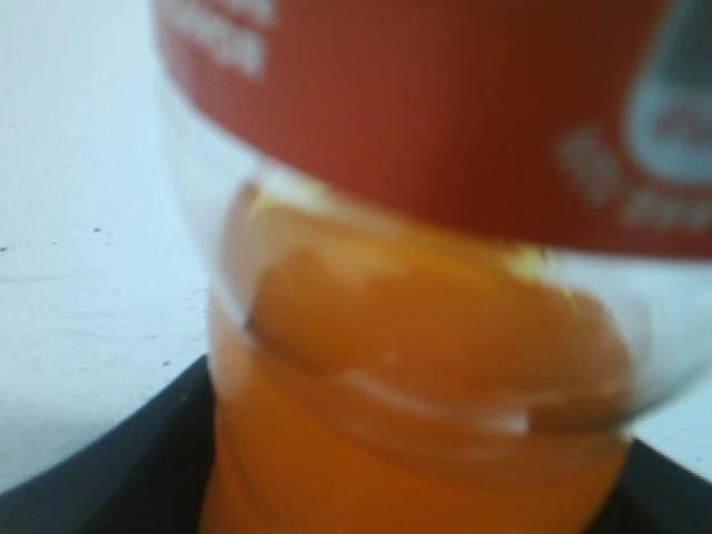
Operator: Does the camera see pixel [28, 37] from a shorter distance than pixel [12, 165]?
Robot: No.
Operator: How far would I have to move to get from pixel [28, 37] to pixel [12, 165] in a straight line?
Robot: 115 mm.
